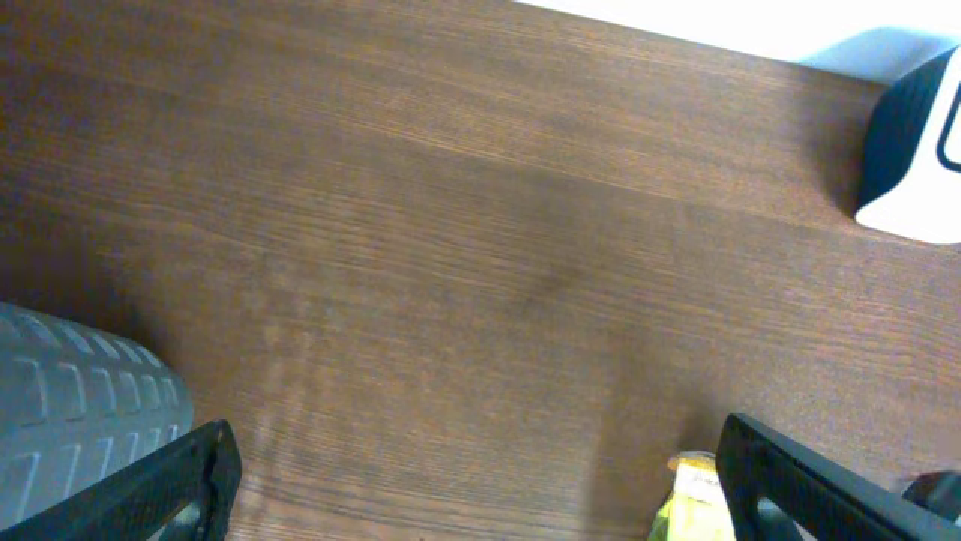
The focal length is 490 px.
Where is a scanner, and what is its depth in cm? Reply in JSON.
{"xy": [916, 151], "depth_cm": 34.0}
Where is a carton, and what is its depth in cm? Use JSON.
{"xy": [691, 504], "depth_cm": 29.0}
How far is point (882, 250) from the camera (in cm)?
39.3
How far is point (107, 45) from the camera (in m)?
0.379
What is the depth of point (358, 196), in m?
0.368
